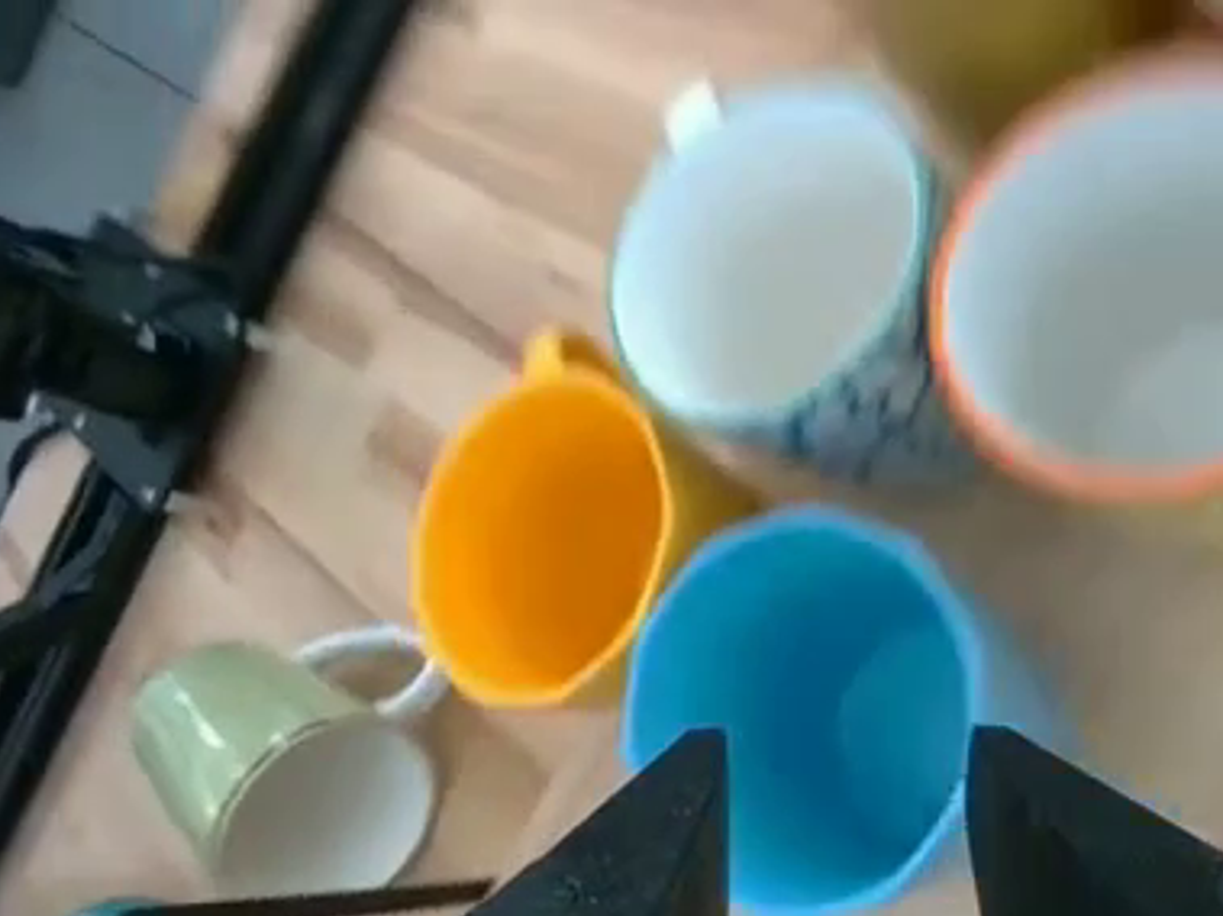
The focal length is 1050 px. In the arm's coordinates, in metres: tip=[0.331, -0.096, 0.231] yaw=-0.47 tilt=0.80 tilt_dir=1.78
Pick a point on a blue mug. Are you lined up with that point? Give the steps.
Blue mug: pixel (808, 711)
Spot straight below the gripper: (1215, 803)
Offset right in the picture ≈ -0.096 m
Offset up in the picture ≈ 0.026 m
Picture right, in the arm's axes = (cos(yaw), sin(yaw)) = (cos(-0.47), sin(-0.47)) = (0.892, -0.453)
Picture up, in the arm's axes = (-sin(yaw), cos(yaw)) = (0.453, 0.892)
Move = offset right × picture right + offset up × picture up = -0.096 × (0.892, -0.453) + 0.026 × (0.453, 0.892) = (-0.074, 0.067) m
New position = tip + move = (0.331, -0.096) + (-0.074, 0.067) = (0.257, -0.029) m
Length of the move = √((-0.074)² + 0.067²) = 0.100 m
Lined up (within 0.02 m)? 0.100 ≥ 0.02, so no
